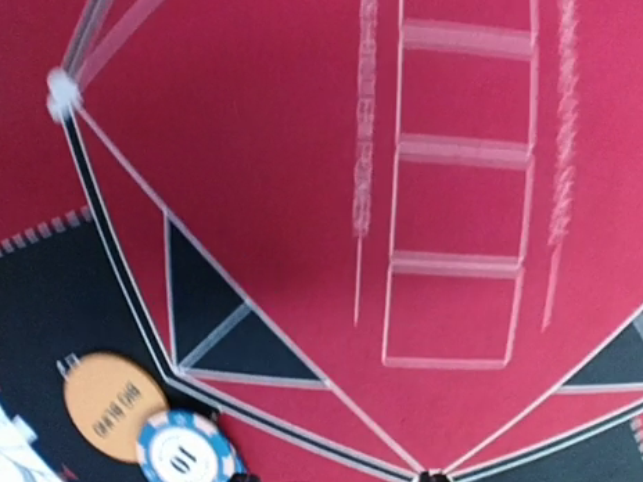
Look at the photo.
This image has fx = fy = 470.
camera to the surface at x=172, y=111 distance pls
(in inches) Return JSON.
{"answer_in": 5.9}

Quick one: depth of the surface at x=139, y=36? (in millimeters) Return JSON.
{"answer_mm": 147}

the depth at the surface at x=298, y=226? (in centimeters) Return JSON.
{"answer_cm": 15.4}

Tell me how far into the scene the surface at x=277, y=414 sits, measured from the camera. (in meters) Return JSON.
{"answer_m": 0.167}

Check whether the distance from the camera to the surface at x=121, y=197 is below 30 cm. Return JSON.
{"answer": true}

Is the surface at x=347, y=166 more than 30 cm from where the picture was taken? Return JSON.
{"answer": false}

